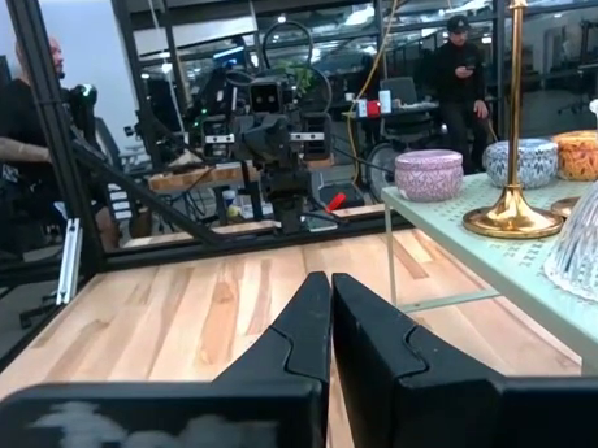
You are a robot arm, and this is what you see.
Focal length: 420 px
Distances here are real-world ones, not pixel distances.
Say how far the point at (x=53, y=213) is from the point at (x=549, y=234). 31.0 inches
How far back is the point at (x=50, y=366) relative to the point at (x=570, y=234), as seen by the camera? 10.3 inches
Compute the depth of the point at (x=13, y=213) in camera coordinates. 30.5 inches
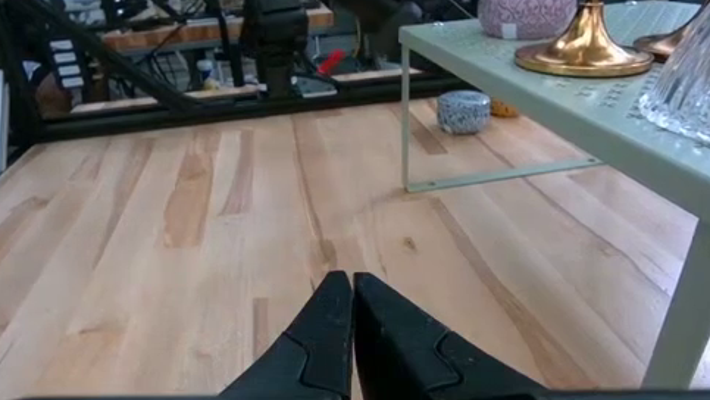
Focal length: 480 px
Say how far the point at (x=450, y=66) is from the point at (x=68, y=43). 24.3 inches
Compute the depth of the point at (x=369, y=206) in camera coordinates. 17.5 inches
